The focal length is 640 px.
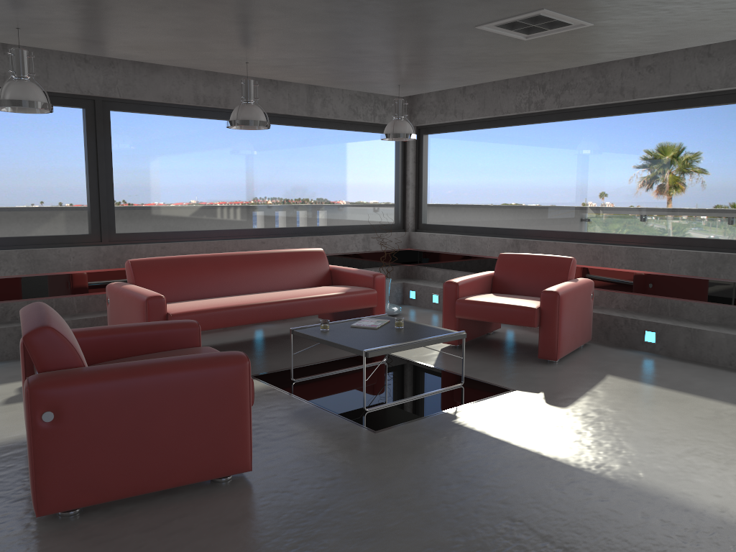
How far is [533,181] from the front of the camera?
769cm

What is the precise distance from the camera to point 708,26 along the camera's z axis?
14.3 ft

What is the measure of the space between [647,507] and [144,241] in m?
5.51

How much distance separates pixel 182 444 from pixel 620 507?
84.6 inches

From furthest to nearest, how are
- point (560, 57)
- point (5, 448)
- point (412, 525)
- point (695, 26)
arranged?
point (560, 57) → point (695, 26) → point (5, 448) → point (412, 525)

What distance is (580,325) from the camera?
605 cm

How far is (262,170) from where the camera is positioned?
7737mm

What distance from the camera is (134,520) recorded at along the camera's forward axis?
294 centimetres

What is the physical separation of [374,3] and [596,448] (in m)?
2.98

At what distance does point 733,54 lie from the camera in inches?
225

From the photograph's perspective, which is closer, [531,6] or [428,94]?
[531,6]

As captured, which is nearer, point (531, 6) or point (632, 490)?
point (632, 490)

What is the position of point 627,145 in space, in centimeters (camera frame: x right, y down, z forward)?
(275, -138, 674)

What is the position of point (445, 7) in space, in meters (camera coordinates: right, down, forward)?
(0.48, -1.66, 3.94)

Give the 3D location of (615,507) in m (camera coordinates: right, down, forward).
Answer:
(1.19, 1.11, 3.07)

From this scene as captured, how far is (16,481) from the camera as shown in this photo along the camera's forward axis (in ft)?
10.9

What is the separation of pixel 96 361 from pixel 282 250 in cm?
333

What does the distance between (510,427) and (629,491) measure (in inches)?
38.7

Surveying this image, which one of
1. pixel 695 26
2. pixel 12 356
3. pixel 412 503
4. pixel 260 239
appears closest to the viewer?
pixel 412 503

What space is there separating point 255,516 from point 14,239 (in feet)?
14.6

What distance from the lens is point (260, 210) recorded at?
777 cm

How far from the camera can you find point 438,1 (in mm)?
3807

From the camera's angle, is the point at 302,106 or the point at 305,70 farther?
the point at 302,106
